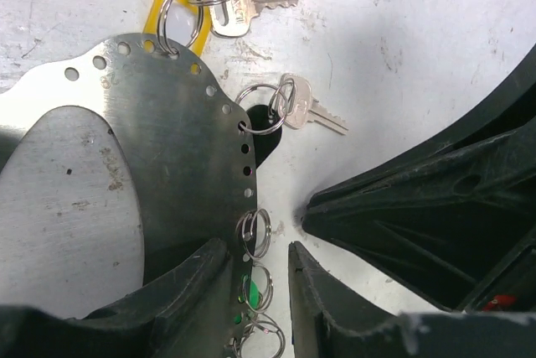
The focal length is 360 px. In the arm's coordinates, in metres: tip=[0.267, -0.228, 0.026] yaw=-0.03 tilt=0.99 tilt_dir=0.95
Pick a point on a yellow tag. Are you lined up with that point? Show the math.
Yellow tag: pixel (151, 25)
Where the gripper would land if lowered straight down: (233, 240)
Offset right in the picture ≈ -0.036 m
Offset up in the picture ≈ 0.083 m
Picture right, in the arm's axes = (cos(yaw), sin(yaw)) = (cos(-0.03), sin(-0.03)) = (1.000, -0.030)
Picture up, in the arm's axes = (-sin(yaw), cos(yaw)) = (0.030, 1.000)
Move = offset right × picture right + offset up × picture up = -0.036 × (1.000, -0.030) + 0.083 × (0.030, 1.000) = (-0.034, 0.084) m
Goal = tip + move = (0.267, -0.228) + (-0.034, 0.084) = (0.233, -0.144) m
Length of the move = √((-0.034)² + 0.084²) = 0.091 m
Lined up (within 0.02 m)? 0.091 ≥ 0.02, so no
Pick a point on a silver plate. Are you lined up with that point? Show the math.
Silver plate: pixel (172, 117)
Where the gripper would land if lowered straight down: (233, 240)
Offset right in the picture ≈ -0.028 m
Offset up in the picture ≈ 0.051 m
Picture right, in the arm's axes = (cos(yaw), sin(yaw)) = (cos(-0.03), sin(-0.03)) = (1.000, -0.030)
Picture up, in the arm's axes = (-sin(yaw), cos(yaw)) = (0.030, 1.000)
Move = offset right × picture right + offset up × picture up = -0.028 × (1.000, -0.030) + 0.051 × (0.030, 1.000) = (-0.026, 0.052) m
Goal = tip + move = (0.267, -0.228) + (-0.026, 0.052) = (0.241, -0.176) m
Length of the move = √((-0.026)² + 0.052²) = 0.058 m
Lined up (within 0.02 m)? 0.058 ≥ 0.02, so no
